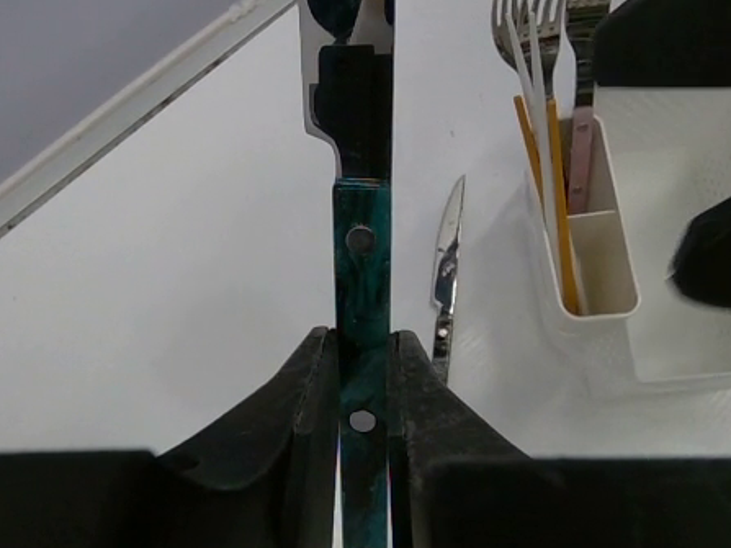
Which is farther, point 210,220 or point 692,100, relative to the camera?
point 210,220

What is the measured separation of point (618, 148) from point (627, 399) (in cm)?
19.5

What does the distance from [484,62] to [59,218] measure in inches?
14.96

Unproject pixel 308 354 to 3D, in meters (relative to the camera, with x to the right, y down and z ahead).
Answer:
(-0.011, 0.015, 0.123)

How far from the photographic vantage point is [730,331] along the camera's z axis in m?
0.468

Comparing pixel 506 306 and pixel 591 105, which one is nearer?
pixel 591 105

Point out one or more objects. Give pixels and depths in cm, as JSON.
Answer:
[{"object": "knife", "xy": [358, 280], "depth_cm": 13.8}]

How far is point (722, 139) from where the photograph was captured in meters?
0.458

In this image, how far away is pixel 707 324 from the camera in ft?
1.544

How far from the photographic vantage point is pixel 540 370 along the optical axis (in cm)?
47.2

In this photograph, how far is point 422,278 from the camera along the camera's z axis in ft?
1.630

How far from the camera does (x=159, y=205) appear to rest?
20.71 inches

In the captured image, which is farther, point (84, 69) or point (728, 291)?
point (84, 69)

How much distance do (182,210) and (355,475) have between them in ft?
1.346

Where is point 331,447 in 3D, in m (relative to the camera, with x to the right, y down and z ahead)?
(-0.006, 0.031, 0.115)

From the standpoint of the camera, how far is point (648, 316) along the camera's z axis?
1.557 feet

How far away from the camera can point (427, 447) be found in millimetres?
79

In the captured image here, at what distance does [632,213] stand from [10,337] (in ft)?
1.620
